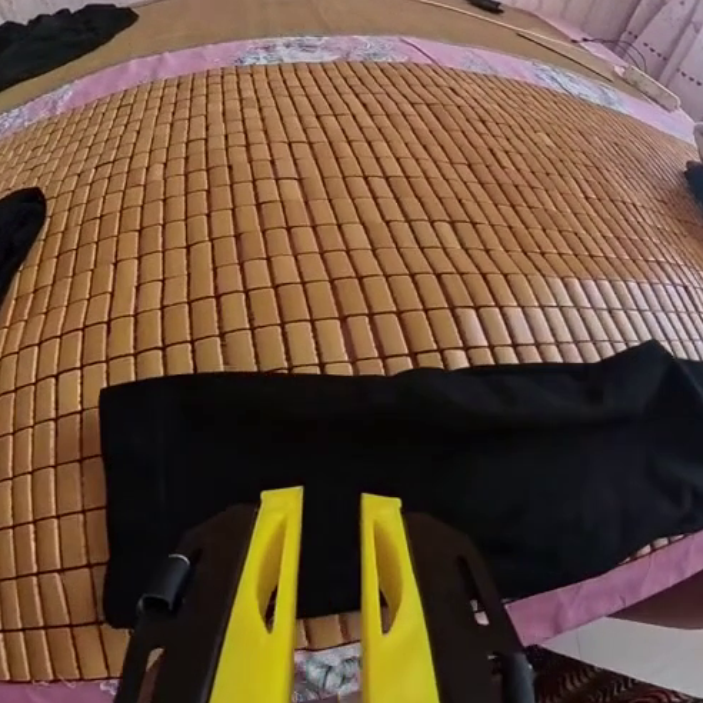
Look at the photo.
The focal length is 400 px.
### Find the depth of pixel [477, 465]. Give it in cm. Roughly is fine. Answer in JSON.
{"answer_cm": 31}

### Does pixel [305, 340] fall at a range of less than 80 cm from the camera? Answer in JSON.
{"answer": true}

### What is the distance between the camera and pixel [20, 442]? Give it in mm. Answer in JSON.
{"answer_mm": 303}

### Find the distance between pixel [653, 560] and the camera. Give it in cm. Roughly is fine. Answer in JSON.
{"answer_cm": 31}

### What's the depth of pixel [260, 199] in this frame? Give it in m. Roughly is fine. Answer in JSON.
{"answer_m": 0.49}

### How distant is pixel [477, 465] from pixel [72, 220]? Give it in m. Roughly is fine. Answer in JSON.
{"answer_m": 0.57}

